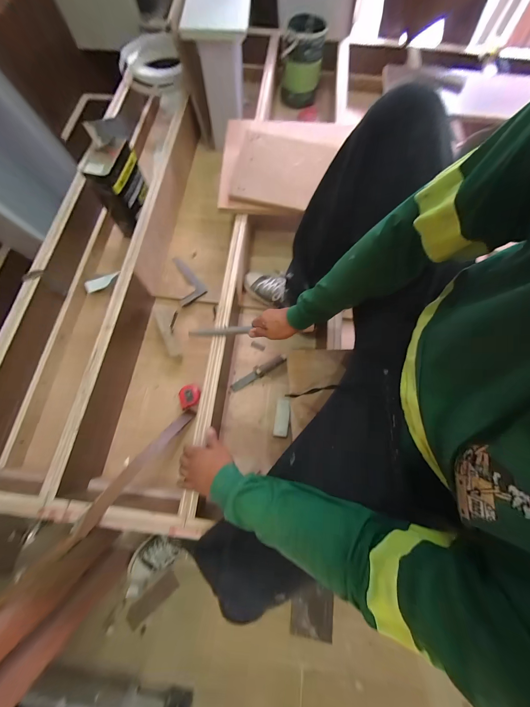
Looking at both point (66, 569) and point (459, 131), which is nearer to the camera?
point (66, 569)

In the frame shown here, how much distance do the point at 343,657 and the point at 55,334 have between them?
1316 millimetres

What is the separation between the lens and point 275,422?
0.695 metres

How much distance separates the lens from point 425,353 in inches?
11.51

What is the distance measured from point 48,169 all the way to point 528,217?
1.183 m

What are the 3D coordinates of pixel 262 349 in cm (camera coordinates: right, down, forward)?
(-0.6, -1.2, 76.9)

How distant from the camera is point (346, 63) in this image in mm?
1075

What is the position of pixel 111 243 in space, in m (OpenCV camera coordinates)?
(-0.554, -0.396, 0.862)

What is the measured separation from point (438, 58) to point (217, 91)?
0.864 m

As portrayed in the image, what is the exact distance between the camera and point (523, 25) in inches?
43.60

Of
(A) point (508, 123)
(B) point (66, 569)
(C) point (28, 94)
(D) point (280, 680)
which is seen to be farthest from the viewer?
(C) point (28, 94)

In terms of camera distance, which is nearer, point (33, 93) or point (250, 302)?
point (250, 302)

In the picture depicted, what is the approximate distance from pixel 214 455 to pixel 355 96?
158.9 centimetres

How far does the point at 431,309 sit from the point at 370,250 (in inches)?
4.72

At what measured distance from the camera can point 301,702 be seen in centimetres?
68.1

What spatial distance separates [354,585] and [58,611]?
78.4cm

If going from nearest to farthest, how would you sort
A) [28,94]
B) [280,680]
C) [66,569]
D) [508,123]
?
[508,123]
[66,569]
[280,680]
[28,94]

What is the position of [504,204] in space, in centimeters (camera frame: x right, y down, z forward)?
(20.9, -13.0, 20.9)

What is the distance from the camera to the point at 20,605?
0.556 m

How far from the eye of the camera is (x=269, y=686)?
2.340ft

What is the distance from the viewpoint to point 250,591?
0.382 meters

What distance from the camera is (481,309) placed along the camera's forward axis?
0.218 metres
